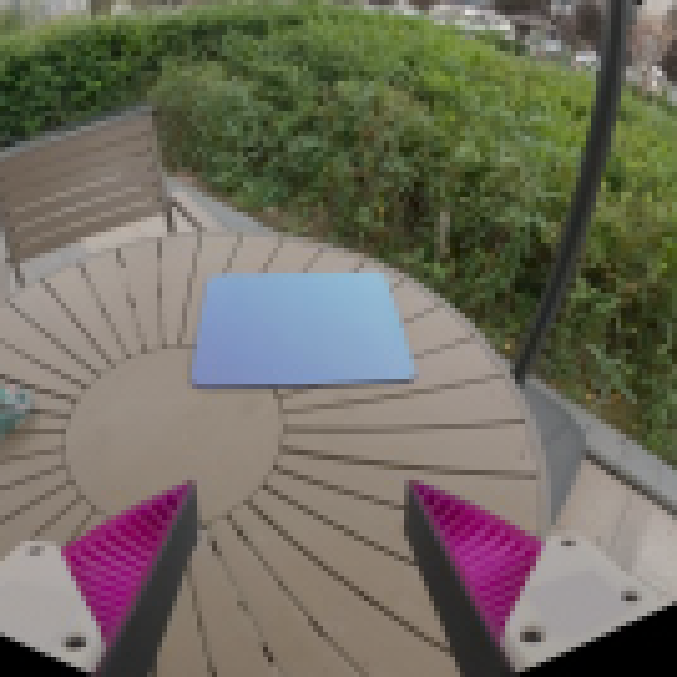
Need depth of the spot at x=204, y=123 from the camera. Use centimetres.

about 234 cm

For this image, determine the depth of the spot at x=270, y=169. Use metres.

about 2.34 m

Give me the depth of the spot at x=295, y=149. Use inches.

about 87 in

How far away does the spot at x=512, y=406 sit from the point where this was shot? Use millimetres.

about 493 mm

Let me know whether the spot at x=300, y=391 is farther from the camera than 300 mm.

yes

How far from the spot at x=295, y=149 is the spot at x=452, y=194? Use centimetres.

about 95 cm

